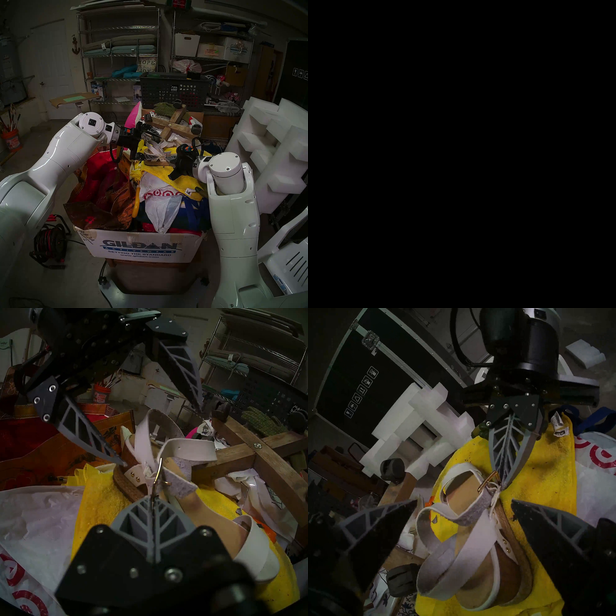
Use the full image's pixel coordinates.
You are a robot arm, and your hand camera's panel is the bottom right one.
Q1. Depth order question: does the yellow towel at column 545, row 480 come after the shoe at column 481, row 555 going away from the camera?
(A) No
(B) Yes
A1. (B)

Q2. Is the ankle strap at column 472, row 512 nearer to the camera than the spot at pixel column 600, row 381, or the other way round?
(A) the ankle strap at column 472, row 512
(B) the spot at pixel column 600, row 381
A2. (A)

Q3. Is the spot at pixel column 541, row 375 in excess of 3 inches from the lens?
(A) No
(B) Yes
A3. (B)

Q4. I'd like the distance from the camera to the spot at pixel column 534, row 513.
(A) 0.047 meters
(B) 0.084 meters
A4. (B)

